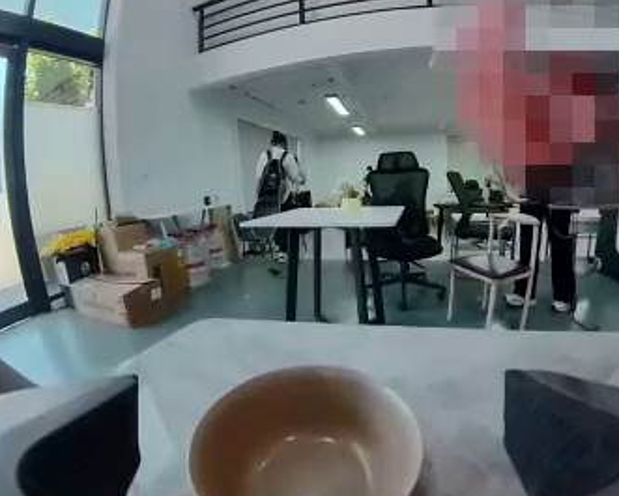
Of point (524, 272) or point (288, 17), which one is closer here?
point (524, 272)

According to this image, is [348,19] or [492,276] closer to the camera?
[492,276]

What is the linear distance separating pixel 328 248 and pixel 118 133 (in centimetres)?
298.1

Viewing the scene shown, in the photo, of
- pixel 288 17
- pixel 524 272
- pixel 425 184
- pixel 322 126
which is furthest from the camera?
pixel 322 126

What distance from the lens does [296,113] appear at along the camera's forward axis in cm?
611.9

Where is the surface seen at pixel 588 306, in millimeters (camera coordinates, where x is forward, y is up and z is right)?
(1596, -475, 2174)

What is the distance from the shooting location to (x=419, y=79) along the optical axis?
4029 millimetres

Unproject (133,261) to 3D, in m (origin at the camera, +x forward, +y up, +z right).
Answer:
(2.324, -0.120, -1.566)

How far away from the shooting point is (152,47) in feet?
9.385

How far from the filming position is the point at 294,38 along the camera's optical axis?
3.016m

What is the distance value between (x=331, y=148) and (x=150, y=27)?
16.863ft

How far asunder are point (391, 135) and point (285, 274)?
4944 millimetres

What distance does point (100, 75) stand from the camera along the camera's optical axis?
2.526 m

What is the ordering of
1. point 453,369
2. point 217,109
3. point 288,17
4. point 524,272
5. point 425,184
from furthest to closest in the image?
point 217,109, point 288,17, point 425,184, point 524,272, point 453,369

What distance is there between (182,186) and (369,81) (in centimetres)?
341.6

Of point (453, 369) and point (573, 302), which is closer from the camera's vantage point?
point (453, 369)

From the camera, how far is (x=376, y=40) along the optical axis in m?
2.706

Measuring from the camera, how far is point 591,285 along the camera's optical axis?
190.1 centimetres

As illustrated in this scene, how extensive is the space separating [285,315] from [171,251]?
1.291 metres

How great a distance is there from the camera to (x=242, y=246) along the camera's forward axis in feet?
13.407

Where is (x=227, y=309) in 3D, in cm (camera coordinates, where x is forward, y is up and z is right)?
(234.1, -52.4, -70.2)

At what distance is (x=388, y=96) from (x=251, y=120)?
9.018ft

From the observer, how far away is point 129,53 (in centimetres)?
258.2
